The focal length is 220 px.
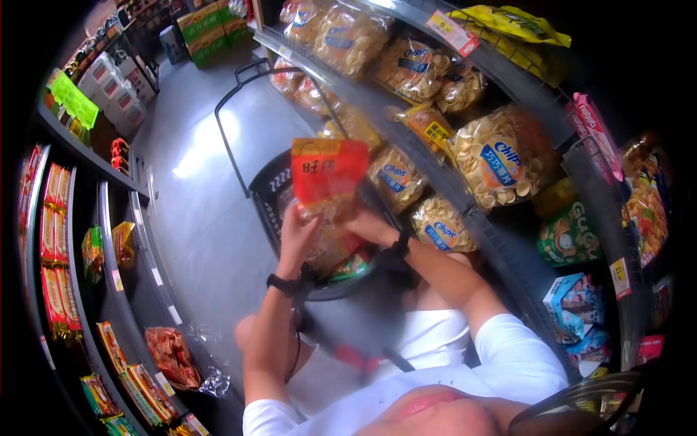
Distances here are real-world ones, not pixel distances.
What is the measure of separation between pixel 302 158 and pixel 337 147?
0.244ft

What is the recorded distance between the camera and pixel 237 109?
1159mm

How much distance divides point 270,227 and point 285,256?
25.1 centimetres

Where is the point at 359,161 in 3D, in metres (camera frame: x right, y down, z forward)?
(-0.001, -0.125, 0.459)

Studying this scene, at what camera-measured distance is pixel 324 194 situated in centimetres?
45.8

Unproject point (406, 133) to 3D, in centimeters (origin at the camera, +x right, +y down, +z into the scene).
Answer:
(12.6, -23.9, 56.7)

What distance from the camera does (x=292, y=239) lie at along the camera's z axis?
0.423 m

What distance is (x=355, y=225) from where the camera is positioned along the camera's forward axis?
0.454 m

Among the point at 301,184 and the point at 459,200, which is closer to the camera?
the point at 301,184

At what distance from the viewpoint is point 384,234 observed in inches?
17.45

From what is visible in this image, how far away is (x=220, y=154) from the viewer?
1007 mm

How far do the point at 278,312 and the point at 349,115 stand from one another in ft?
2.389

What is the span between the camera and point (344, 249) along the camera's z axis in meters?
0.787

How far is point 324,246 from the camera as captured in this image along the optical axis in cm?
74.9

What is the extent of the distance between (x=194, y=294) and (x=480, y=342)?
1182mm

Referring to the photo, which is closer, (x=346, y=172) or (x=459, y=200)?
(x=346, y=172)

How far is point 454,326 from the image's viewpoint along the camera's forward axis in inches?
18.26

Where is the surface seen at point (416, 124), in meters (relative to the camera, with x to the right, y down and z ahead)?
(0.152, -0.258, 0.544)

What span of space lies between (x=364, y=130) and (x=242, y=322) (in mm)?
717

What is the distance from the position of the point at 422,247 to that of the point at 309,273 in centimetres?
44.4
